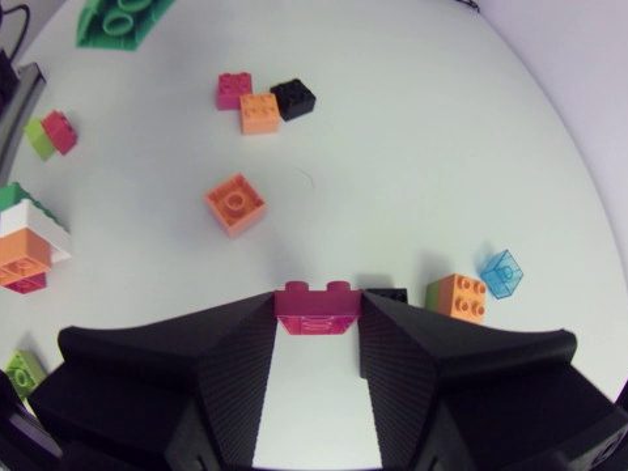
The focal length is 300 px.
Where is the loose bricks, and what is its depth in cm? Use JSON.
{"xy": [236, 203], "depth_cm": 20.4}
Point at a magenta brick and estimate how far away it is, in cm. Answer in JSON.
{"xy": [318, 309], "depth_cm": 10.1}
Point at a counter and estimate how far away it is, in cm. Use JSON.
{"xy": [438, 157], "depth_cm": 28.8}
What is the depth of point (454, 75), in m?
0.372
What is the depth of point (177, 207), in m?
0.207
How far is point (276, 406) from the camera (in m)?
0.169
